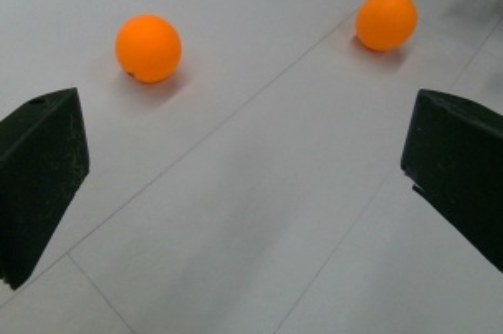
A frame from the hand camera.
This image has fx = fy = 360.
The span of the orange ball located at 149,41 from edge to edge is 4 centimeters.
